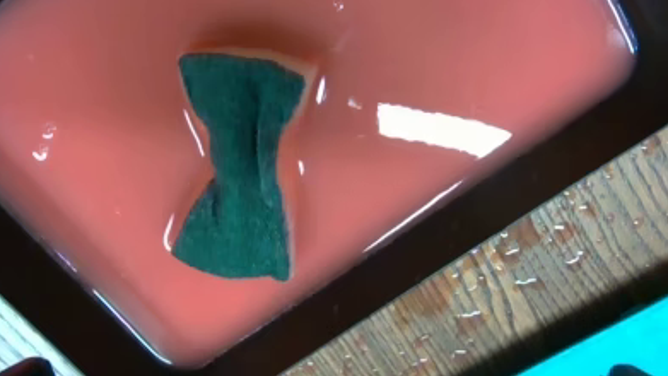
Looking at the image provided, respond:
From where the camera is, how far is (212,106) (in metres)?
0.206

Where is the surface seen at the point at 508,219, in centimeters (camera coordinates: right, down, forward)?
(6.8, 1.2, 21.8)

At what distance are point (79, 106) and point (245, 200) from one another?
78 millimetres

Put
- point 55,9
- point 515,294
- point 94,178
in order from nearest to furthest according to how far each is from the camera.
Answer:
point 55,9 → point 94,178 → point 515,294

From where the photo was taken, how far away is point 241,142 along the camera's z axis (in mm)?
211

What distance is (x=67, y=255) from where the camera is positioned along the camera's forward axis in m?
0.243

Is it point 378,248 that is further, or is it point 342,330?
point 378,248

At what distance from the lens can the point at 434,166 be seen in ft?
0.790

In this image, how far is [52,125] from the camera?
0.737 feet

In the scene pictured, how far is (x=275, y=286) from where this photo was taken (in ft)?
0.835

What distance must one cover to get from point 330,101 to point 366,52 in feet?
0.081

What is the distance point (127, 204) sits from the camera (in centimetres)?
23.8

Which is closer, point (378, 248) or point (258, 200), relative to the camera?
point (258, 200)

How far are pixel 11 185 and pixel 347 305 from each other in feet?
0.494

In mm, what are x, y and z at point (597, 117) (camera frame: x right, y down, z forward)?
(109, -29, 230)

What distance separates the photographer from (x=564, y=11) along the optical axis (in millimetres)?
223

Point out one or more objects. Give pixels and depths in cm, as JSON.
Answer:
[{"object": "red tray", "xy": [463, 4], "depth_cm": 22.1}]

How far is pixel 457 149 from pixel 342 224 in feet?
0.195
